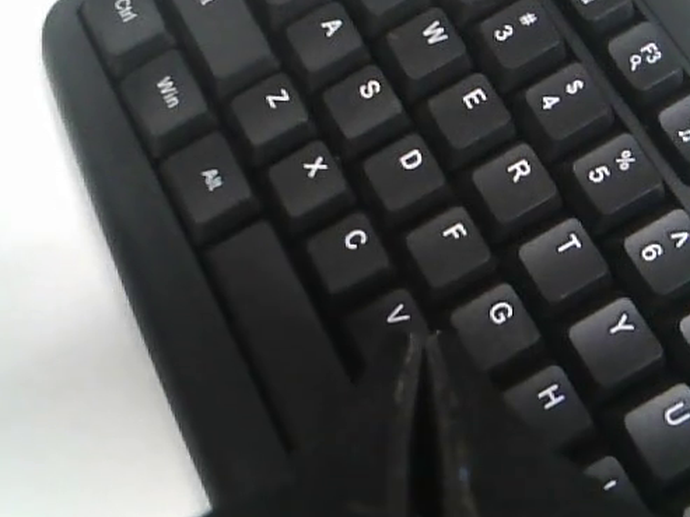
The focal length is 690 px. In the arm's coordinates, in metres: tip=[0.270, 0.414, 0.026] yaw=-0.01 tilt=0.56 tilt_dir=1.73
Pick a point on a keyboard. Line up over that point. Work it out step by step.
Keyboard: at (353, 132)
Going straight down, the gripper lands at: (427, 414)
Gap right in the image ≈ -0.017 m
Gap up in the image ≈ 0.059 m
Image right, in the arm's axes = (cos(yaw), sin(yaw)) = (cos(-0.01), sin(-0.01)) = (1.000, -0.010)
Image up, in the arm's axes = (-sin(yaw), cos(yaw)) = (0.010, 1.000)
Move = gap right · image right + gap up · image up = -0.017 · (1.000, -0.010) + 0.059 · (0.010, 1.000) = (-0.016, 0.059) m
Target = tip + move = (0.270, 0.414) + (-0.016, 0.059) = (0.254, 0.473) m
Distance to move = √((-0.016)² + 0.059²) = 0.061 m
Already lined up (within 0.02 m)? 0.061 ≥ 0.02, so no
